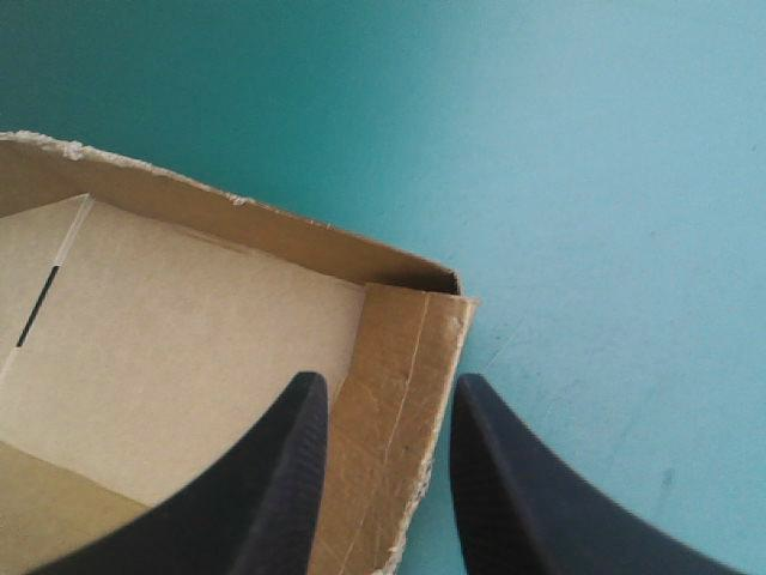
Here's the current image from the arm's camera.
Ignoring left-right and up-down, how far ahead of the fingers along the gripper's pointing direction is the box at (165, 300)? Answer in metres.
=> 0.22 metres
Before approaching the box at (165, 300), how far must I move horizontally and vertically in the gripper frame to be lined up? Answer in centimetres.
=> left: 13 centimetres, down: 8 centimetres
